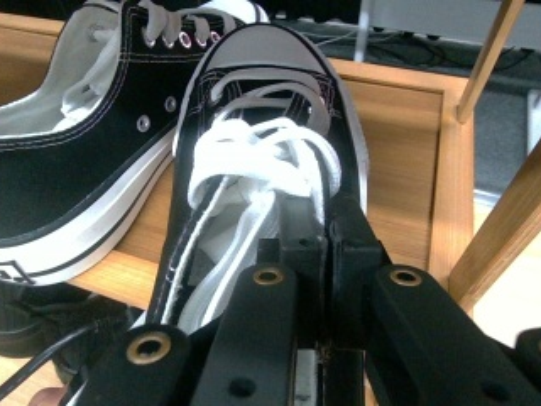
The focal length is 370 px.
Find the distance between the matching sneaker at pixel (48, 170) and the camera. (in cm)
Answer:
The depth is 14.6 centimetres.
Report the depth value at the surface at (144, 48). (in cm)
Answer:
Estimated at 17.6 centimetres.
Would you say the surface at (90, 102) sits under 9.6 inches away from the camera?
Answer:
Yes.
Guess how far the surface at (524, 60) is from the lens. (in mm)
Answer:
Estimated at 1722 millimetres.
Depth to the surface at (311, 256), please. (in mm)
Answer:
The depth is 79 millimetres.
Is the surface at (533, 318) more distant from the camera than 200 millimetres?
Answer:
Yes.
